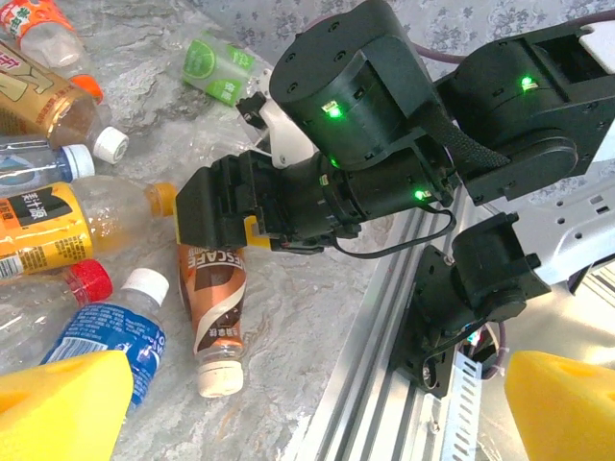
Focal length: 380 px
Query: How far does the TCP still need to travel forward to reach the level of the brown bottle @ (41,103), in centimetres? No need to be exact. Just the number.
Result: 25
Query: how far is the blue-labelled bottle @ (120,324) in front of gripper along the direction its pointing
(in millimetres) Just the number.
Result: 116
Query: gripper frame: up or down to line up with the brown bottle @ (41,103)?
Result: up
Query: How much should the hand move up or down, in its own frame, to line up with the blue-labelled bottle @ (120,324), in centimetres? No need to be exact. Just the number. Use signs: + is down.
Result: 8
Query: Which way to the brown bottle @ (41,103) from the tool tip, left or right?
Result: left
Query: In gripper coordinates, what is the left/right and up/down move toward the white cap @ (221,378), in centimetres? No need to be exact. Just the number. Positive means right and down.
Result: [-7, 14]
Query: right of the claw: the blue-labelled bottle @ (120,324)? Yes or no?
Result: No.
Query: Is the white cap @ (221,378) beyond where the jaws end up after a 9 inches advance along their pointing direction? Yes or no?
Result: No.
